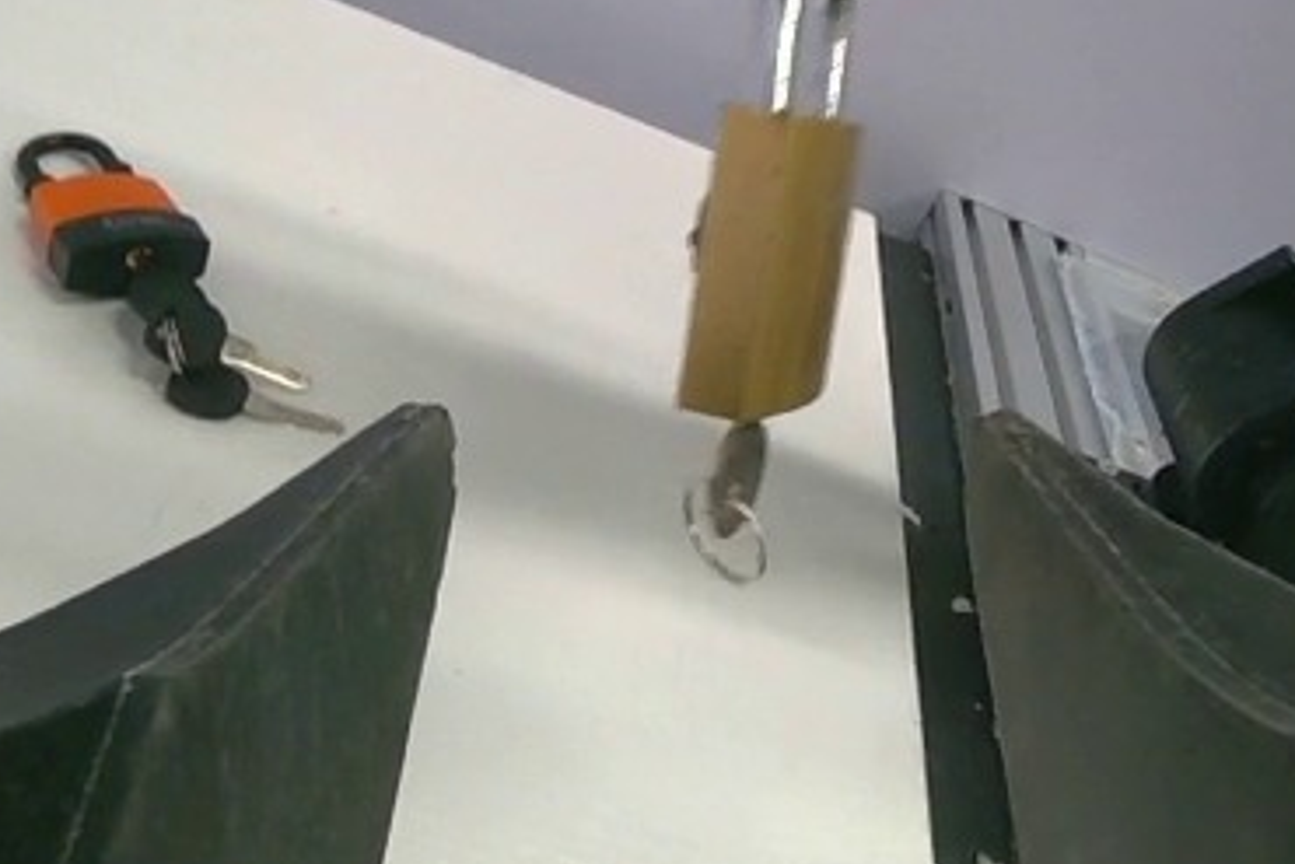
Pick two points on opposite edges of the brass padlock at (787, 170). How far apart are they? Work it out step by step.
Real span ≈ 1.8 cm
Endpoints: (717, 160), (855, 181)
Apparent span = √((855 − 717)² + (181 − 160)²) = 140 px
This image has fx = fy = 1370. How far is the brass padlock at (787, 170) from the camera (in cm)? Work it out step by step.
Distance = focal length × real span ÷ apparent span = 1370 × 1.8 ÷ 140 = 17.6 cm
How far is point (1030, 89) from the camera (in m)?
0.735
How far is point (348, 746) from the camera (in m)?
0.109
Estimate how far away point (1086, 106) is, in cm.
73.8
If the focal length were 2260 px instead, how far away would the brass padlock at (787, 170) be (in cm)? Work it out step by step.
Distance = focal length × real span ÷ apparent span = 2260 × 1.8 ÷ 140 = 29.1 cm
